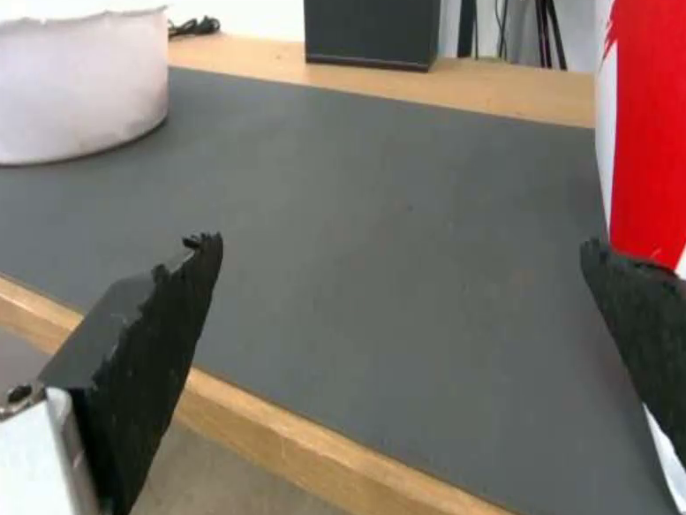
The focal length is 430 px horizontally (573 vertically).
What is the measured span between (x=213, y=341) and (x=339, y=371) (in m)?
0.071

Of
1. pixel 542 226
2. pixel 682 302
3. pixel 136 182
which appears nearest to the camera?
pixel 682 302

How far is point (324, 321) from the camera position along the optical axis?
244 mm

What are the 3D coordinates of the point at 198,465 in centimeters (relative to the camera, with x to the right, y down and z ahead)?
(-39.6, 43.2, 121.9)

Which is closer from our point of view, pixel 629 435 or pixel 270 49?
pixel 629 435

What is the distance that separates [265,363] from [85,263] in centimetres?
15.3

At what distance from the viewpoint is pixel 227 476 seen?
1.194m

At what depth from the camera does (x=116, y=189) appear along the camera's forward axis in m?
0.373

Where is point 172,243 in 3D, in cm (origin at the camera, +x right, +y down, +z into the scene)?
(-11.9, -0.7, 30.9)

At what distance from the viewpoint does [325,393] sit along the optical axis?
0.678ft

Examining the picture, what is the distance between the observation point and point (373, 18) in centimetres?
64.9

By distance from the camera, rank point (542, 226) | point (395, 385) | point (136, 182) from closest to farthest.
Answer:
point (395, 385) → point (542, 226) → point (136, 182)

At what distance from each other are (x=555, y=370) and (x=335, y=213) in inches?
7.14

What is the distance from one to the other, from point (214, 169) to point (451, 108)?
28.9cm

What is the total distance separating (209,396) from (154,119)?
0.315 meters

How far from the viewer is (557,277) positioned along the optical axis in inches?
10.45

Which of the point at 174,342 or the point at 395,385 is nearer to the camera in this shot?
the point at 174,342

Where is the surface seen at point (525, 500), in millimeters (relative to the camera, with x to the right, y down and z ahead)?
(71, 71, 164)

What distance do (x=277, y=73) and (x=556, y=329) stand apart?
536mm

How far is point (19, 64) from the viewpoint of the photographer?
349mm

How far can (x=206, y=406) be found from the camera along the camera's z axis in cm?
21.3

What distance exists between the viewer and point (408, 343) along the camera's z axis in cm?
23.0

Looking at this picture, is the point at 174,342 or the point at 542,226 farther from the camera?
the point at 542,226
